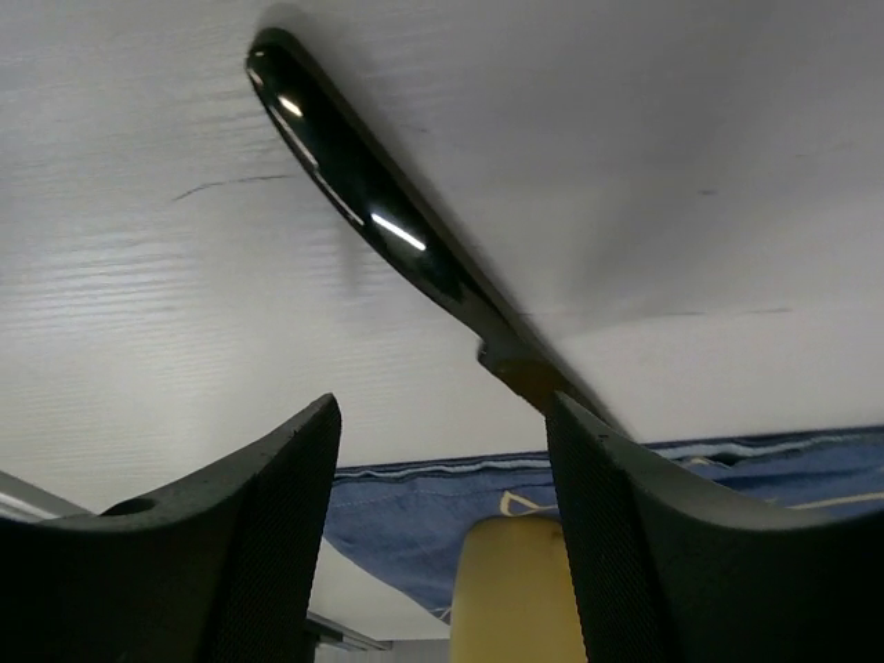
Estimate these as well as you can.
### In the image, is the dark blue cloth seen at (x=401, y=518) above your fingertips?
No

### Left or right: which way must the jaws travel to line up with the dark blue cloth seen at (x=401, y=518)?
Left

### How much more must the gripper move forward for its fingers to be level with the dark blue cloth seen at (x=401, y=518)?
~0.025 metres

